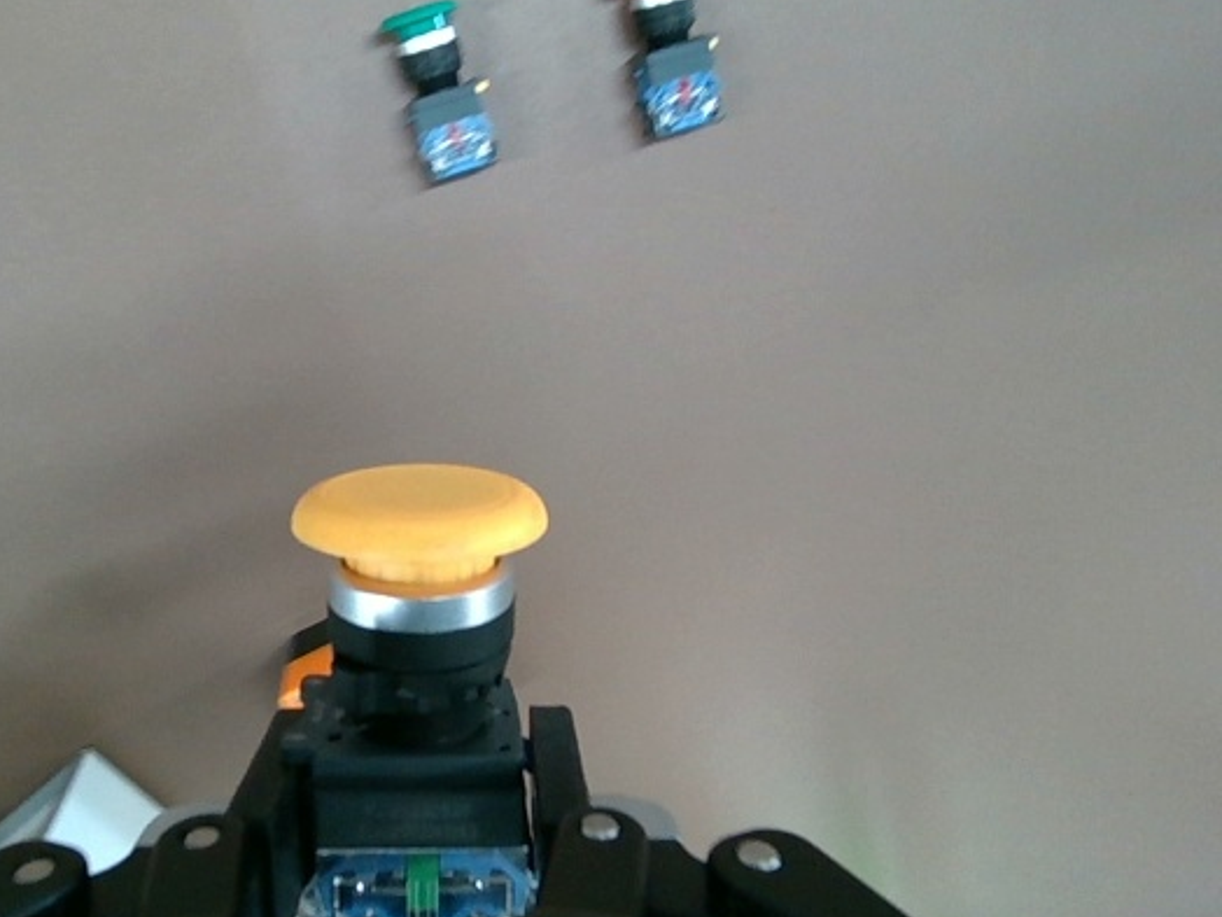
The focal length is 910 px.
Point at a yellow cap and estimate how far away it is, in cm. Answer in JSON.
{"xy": [411, 526], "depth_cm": 14.2}
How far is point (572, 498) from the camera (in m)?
0.52
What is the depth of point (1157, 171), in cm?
49.7
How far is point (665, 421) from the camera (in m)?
0.52
